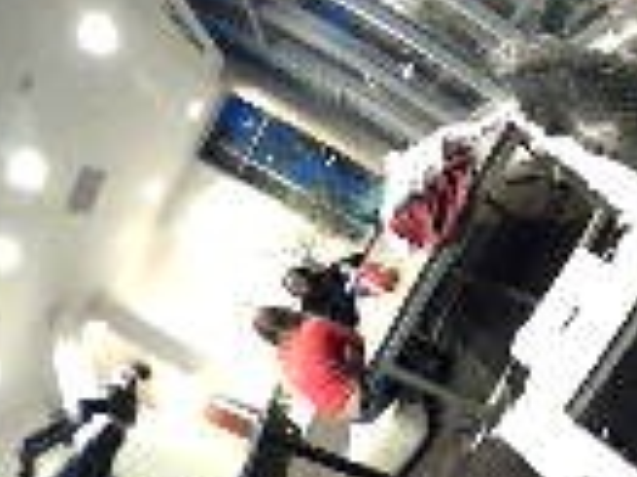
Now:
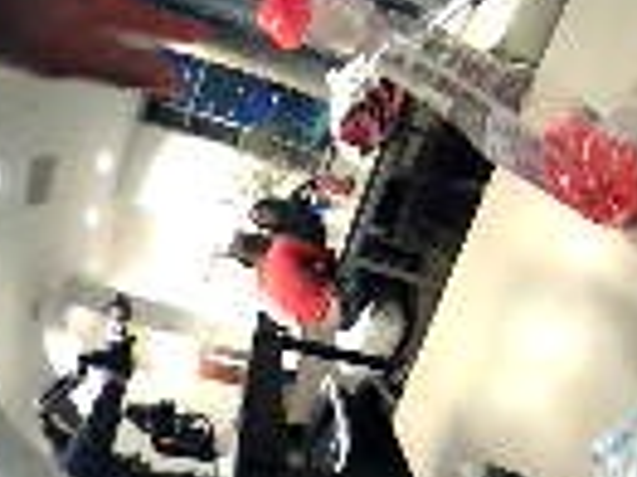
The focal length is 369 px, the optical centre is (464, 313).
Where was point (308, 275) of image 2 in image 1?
[334, 361]
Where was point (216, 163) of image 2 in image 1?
[261, 213]
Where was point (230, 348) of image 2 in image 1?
[242, 399]
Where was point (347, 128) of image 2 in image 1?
[400, 219]
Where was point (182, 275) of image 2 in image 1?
[211, 315]
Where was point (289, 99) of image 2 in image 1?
[342, 166]
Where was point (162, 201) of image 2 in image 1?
[202, 241]
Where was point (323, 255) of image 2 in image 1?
[353, 339]
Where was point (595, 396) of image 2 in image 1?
out of view
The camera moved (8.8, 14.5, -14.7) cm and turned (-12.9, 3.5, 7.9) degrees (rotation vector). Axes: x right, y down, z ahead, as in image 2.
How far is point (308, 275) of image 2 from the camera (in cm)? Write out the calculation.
Same point in image 1: (334, 361)
Lens distortion: too large to triangulate
Depth by eye ≈ 185.1 cm
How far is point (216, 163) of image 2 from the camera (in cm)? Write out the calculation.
Same point in image 1: (261, 213)
Lens distortion: too large to triangulate
Depth by eye ≈ 501.2 cm
